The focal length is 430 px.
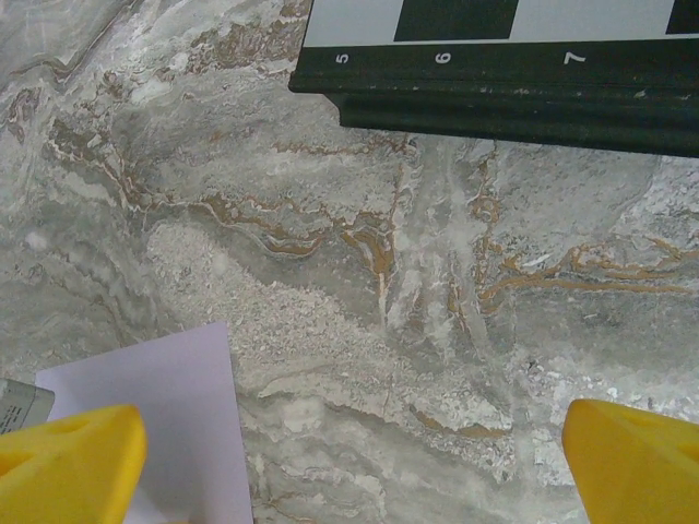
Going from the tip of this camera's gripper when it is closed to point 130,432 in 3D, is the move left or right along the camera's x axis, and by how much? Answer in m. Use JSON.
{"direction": "left", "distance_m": 0.047}

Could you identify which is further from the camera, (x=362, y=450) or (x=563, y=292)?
(x=362, y=450)

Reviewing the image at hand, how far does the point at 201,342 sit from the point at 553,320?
0.178 m

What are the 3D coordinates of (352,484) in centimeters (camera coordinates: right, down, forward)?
(0.1, 9.7, 18.6)

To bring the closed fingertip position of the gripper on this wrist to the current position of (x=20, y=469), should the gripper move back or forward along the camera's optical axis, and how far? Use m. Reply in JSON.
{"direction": "back", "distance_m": 0.028}

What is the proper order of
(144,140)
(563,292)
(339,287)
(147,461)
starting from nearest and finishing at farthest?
(563,292) < (339,287) < (147,461) < (144,140)

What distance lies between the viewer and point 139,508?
24.9cm

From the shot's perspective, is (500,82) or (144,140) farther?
(144,140)

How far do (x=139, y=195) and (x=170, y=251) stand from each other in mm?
50

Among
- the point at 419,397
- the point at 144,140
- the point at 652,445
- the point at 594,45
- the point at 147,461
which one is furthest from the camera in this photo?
the point at 144,140

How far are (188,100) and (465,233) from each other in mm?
191

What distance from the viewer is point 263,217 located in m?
0.223

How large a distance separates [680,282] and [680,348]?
21 millimetres

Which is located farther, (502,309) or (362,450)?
(362,450)

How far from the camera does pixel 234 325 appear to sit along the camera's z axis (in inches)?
8.91

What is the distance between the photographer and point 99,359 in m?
0.280

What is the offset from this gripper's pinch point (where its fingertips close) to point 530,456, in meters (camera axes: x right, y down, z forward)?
(0.064, 0.035, 0.060)

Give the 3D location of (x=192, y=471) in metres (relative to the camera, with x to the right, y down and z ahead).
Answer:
(-0.087, 0.114, 0.231)

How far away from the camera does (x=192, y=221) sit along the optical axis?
0.248m

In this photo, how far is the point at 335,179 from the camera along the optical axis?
203 millimetres

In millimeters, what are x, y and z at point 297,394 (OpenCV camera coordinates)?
(-25, 63, 204)

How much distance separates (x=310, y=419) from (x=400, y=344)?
0.191 ft

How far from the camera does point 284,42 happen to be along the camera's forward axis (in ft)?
0.742

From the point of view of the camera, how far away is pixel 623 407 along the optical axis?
3.32 inches

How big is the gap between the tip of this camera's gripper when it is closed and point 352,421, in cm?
10.1

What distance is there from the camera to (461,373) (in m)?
0.168

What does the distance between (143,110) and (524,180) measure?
0.803 ft
